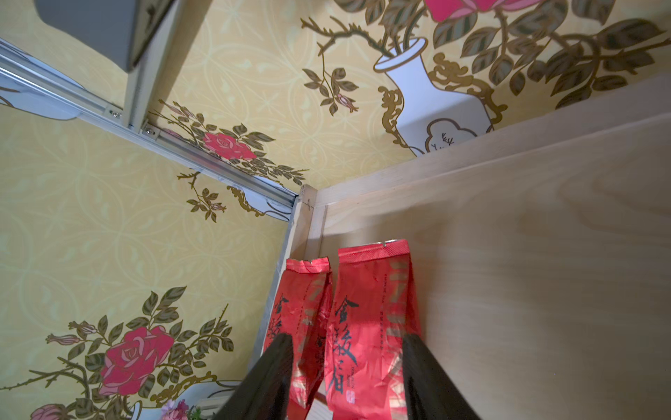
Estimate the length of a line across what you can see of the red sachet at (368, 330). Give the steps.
Actual size ≈ 5.6 cm
Opposite edges: (326, 330), (420, 330)
Apparent size = 420 - 326 = 94 px
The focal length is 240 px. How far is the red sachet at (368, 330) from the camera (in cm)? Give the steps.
Depth = focal length · actual size / apparent size = 240 · 5.6 / 94 = 14.3 cm
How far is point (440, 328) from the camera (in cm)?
12.7
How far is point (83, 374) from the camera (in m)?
0.453
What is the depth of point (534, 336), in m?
0.101
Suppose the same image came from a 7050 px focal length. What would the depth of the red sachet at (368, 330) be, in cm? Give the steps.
Depth = focal length · actual size / apparent size = 7050 · 5.6 / 94 = 420.0 cm
